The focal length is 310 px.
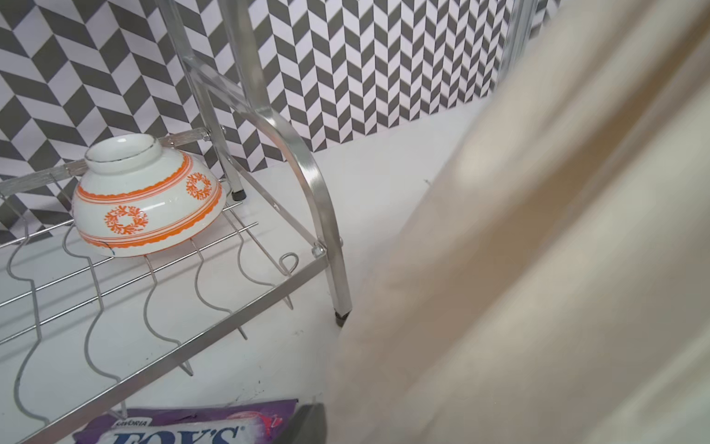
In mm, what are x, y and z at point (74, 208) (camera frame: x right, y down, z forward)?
(-225, -10, 270)

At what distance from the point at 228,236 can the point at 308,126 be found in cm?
22.7

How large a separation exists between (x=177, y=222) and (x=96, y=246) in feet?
0.21

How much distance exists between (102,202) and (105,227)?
19mm

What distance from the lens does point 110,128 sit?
14.81 inches

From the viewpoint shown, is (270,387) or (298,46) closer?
(270,387)

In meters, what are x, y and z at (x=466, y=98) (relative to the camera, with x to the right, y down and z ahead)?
(0.244, -0.248, 0.655)

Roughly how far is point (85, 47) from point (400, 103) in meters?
0.42

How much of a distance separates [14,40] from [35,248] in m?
0.19

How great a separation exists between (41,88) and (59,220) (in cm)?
14.0

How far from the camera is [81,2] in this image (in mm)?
319

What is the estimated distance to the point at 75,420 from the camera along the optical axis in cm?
17.3

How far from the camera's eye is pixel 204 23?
382 mm

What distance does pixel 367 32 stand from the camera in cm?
47.5

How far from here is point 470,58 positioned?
603 millimetres

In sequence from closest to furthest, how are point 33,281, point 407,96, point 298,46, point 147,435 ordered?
point 147,435
point 33,281
point 298,46
point 407,96

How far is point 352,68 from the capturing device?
495mm

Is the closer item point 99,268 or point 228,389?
point 228,389

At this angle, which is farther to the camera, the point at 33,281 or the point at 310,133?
the point at 310,133

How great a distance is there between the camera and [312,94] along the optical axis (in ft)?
1.58

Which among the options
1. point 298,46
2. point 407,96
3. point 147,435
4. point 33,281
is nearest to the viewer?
point 147,435

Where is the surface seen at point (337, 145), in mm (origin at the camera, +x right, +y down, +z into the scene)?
(-26, -121, 535)

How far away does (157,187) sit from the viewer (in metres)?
0.27
